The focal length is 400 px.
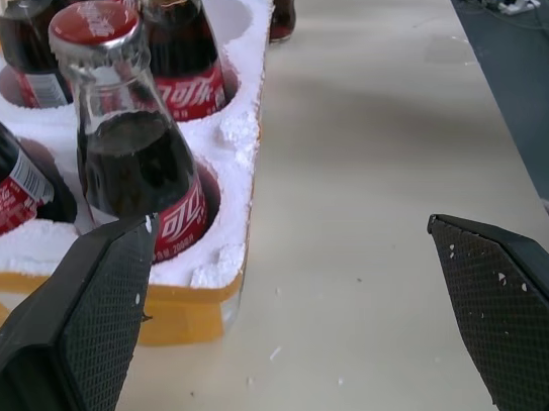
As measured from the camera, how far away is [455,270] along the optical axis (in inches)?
3.63

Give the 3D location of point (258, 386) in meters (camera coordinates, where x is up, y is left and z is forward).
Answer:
(-0.101, 0.009, 0.223)

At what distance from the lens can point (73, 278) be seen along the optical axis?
6.5 cm

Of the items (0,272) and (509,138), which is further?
(509,138)

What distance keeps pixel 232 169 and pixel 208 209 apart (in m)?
0.023

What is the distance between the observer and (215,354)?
0.231 meters

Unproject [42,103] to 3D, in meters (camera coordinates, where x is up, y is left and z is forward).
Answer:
(0.058, 0.130, 0.216)

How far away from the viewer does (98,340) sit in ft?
0.217

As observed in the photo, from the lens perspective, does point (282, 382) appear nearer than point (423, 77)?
Yes

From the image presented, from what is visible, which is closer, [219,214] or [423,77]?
[219,214]

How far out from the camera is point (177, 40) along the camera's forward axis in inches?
7.84

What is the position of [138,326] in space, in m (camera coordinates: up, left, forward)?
(-0.026, 0.029, 0.084)

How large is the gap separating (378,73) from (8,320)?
1.322ft

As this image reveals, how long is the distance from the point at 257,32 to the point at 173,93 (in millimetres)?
90

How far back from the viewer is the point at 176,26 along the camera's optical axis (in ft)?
0.642

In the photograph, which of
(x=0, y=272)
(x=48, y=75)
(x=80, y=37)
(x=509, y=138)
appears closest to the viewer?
(x=80, y=37)

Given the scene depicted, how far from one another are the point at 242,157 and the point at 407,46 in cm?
32.3

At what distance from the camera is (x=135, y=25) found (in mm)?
119

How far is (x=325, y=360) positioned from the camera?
9.19 inches

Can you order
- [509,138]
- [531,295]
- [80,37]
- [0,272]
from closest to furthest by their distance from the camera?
[531,295] < [80,37] < [0,272] < [509,138]

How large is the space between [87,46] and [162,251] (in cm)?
9.0

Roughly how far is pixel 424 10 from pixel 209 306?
1.562 ft

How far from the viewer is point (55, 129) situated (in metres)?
0.204
